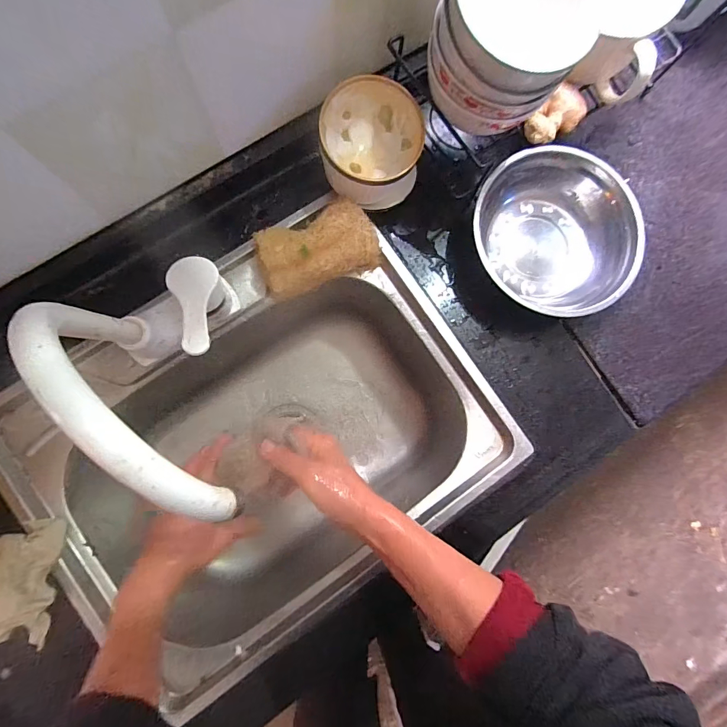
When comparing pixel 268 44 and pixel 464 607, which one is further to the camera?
pixel 268 44

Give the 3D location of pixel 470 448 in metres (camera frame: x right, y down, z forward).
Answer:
(0.137, 0.109, 0.508)

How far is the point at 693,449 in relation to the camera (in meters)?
1.188

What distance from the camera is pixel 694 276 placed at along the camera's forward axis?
536mm

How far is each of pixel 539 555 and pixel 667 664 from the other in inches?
19.87

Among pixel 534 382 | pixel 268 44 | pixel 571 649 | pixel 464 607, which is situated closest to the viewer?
pixel 571 649

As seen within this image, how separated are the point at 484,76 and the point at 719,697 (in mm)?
1488

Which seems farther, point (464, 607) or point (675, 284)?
point (675, 284)

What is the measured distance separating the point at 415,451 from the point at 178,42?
574 mm

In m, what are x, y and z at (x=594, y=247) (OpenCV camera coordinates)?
(0.294, -0.146, 0.510)

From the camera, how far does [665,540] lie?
3.734 feet

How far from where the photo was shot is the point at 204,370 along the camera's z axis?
0.621 meters

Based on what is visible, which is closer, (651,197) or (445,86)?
(445,86)

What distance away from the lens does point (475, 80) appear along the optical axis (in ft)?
1.229

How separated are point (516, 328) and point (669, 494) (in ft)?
3.565

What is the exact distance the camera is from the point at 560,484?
0.514 meters

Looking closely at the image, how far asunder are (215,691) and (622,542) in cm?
118.4

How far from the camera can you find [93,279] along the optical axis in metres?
0.465

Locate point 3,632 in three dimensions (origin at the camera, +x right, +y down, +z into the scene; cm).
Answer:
(-37.2, 27.9, 40.5)

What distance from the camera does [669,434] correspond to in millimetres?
1201

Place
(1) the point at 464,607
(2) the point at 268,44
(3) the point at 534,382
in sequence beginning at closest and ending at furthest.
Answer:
(1) the point at 464,607 → (2) the point at 268,44 → (3) the point at 534,382

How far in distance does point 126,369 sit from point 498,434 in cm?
45.9

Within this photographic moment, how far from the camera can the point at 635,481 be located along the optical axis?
1205 mm
